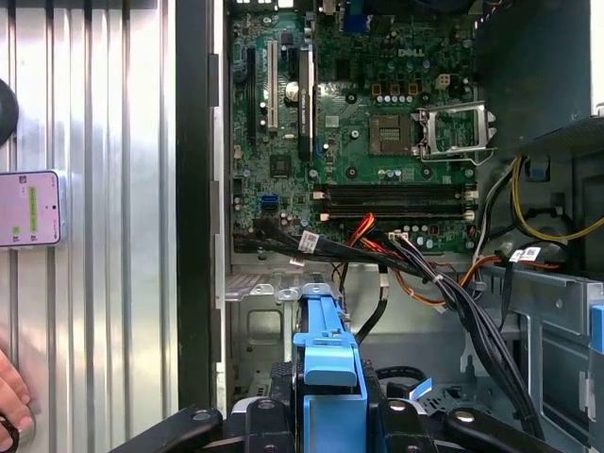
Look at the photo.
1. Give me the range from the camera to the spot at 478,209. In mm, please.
381
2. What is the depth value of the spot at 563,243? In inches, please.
13.0
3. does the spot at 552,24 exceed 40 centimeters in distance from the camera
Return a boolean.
false
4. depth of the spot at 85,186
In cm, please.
38.8
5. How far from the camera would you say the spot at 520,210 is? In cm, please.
38.6
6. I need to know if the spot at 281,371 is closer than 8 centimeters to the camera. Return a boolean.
false
